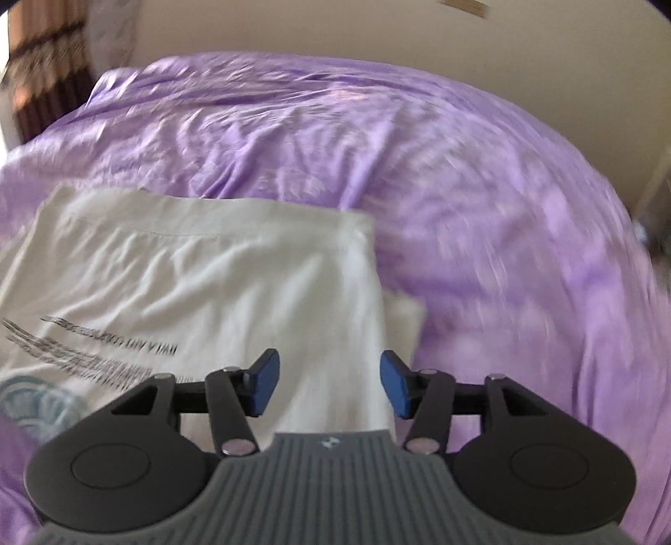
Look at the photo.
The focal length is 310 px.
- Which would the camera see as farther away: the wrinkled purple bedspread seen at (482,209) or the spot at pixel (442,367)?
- The wrinkled purple bedspread seen at (482,209)
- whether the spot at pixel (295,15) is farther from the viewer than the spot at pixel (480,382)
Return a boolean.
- True
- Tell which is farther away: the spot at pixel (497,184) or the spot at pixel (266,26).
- The spot at pixel (266,26)
